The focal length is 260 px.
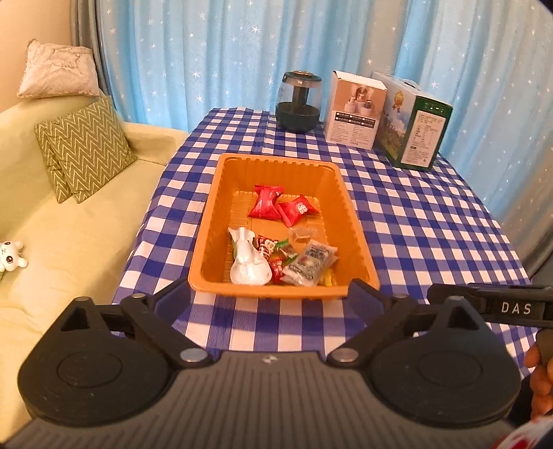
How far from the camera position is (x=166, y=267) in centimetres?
34.0

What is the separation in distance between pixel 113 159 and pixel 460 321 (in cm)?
124.3

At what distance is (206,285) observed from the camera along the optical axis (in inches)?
10.17

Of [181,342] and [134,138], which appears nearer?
[181,342]

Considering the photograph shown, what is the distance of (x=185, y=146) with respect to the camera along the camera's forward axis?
58.3cm

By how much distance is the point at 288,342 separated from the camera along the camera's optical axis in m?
0.28

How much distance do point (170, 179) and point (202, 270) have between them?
272 millimetres

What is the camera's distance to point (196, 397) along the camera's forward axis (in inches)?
1.76

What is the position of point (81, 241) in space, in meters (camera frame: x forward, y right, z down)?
(0.747, -0.677, 0.082)

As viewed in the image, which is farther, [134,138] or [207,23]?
[134,138]

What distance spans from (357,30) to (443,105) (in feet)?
1.52

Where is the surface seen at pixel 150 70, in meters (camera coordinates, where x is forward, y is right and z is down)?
(0.990, -0.571, -0.704)

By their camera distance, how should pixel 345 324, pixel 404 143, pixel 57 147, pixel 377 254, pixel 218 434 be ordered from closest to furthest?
pixel 218 434 < pixel 345 324 < pixel 377 254 < pixel 404 143 < pixel 57 147

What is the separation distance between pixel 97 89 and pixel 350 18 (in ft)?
3.82

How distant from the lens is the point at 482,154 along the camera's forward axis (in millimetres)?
765

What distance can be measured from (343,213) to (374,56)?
61.9cm

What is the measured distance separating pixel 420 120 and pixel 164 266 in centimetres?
62.3

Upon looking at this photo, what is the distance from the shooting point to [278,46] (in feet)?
2.57

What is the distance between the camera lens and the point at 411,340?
0.197 feet

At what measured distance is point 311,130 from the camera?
71.6 centimetres

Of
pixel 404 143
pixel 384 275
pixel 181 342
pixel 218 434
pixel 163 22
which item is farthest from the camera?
pixel 163 22

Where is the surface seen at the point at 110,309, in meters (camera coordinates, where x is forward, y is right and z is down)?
(0.078, -0.059, 0.034)

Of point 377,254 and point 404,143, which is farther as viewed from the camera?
point 404,143
